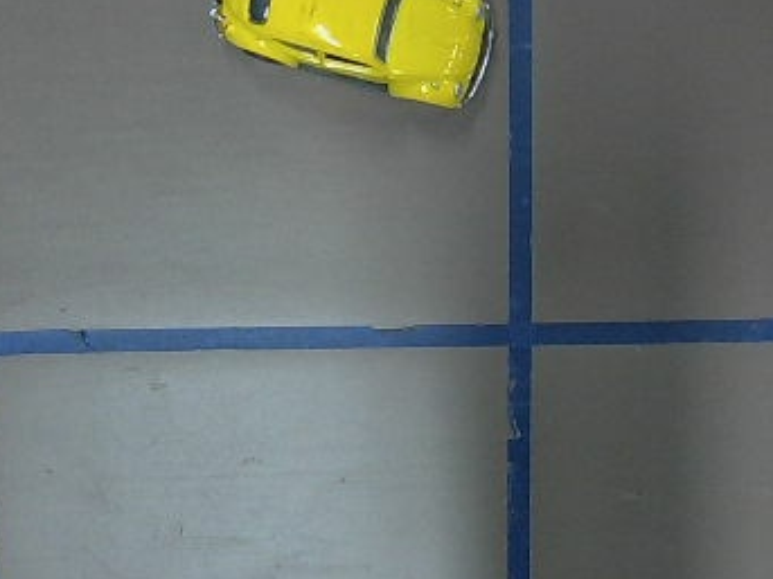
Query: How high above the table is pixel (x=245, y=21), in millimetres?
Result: Roughly 23 millimeters.
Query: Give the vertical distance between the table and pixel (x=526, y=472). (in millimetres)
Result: Roughly 0 millimeters.
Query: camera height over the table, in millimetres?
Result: Roughly 452 millimeters.
